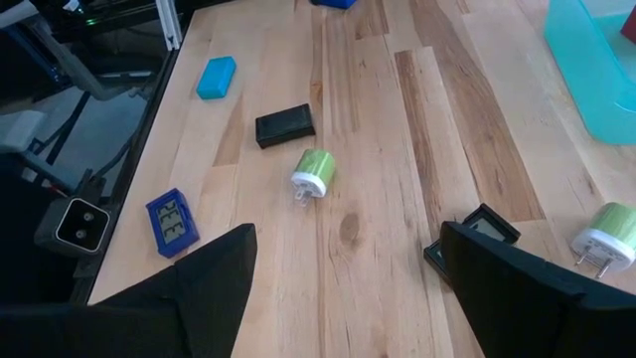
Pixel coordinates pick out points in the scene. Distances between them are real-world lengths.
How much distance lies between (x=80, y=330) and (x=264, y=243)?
0.257 m

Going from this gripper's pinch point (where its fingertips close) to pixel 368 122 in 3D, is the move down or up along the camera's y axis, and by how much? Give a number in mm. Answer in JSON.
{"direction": "up", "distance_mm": 78}

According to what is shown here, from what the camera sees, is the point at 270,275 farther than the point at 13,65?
No

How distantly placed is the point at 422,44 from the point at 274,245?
290 millimetres

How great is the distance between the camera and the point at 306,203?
0.987ft

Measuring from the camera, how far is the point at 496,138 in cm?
29.5

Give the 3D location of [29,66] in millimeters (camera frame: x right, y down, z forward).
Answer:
(-1955, -748, 2109)

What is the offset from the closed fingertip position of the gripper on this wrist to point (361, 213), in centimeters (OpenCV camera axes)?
(2.2, 1.2, 17.6)

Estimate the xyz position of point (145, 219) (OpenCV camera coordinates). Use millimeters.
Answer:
(-188, 42, 336)

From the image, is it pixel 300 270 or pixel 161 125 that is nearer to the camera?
pixel 300 270

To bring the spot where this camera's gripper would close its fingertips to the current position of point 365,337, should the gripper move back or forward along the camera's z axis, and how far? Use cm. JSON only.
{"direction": "forward", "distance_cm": 12.3}

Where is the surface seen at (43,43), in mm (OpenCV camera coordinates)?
(-1893, -914, 2143)

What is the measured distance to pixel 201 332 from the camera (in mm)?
68

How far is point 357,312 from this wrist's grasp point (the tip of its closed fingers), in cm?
15.8

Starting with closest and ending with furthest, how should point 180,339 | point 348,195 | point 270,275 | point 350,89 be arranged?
point 180,339 < point 270,275 < point 348,195 < point 350,89

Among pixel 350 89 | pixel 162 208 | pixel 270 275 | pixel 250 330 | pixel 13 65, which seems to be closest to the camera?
pixel 250 330

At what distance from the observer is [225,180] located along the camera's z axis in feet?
1.115

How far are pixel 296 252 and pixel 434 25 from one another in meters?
0.323

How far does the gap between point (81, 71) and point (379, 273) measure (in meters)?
1.386

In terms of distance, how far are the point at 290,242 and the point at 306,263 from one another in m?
0.025

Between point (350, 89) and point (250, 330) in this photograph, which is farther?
point (350, 89)

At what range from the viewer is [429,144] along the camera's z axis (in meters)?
0.308

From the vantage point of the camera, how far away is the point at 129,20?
1.926 ft

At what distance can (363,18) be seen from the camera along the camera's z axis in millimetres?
438

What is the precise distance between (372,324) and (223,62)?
1.211ft

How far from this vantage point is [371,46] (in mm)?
403

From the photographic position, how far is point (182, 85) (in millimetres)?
450
